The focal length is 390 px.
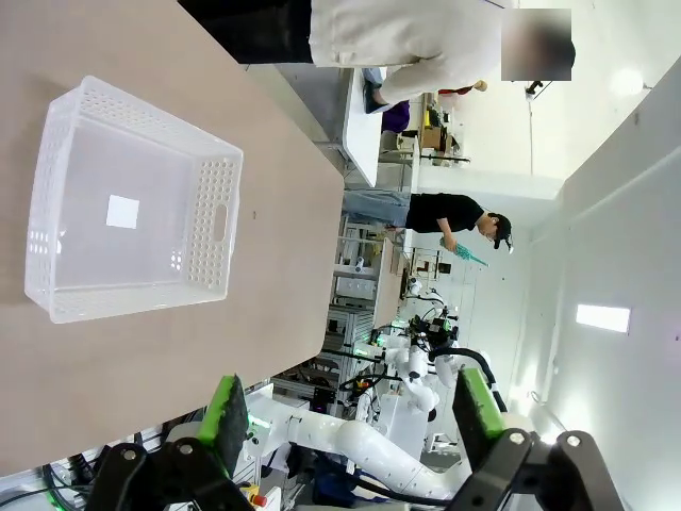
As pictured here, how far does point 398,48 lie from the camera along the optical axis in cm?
89.7

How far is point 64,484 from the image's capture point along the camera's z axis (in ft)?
1.46

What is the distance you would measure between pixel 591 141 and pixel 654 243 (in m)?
1.97

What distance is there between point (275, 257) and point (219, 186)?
0.52m

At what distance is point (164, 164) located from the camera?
538 mm

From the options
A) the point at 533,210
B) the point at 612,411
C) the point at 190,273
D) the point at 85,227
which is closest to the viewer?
the point at 85,227

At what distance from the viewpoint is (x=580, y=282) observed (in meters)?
3.77

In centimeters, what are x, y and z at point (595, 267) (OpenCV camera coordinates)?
(281.6, 4.1, 347.1)

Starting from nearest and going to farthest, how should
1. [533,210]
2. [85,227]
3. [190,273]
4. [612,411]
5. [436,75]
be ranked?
[85,227], [190,273], [436,75], [612,411], [533,210]

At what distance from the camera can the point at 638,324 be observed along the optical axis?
2477 mm

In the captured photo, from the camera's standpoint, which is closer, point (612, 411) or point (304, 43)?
point (304, 43)

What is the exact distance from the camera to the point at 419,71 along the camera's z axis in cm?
95.5

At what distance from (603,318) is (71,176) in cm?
408.0

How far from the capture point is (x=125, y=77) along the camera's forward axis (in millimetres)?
428

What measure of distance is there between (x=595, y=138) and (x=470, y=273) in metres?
2.67

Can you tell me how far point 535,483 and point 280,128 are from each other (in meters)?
1.07

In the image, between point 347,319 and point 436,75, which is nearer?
point 436,75

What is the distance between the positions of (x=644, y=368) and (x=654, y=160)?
176.3 cm

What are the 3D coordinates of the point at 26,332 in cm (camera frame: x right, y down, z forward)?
(-32.5, 7.3, 31.5)

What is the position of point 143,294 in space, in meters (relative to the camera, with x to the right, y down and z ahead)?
(-0.253, 0.041, 0.475)

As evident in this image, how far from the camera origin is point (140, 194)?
49.4 cm

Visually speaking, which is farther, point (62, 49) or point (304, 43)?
point (304, 43)

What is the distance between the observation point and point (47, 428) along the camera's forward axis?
13.07 inches
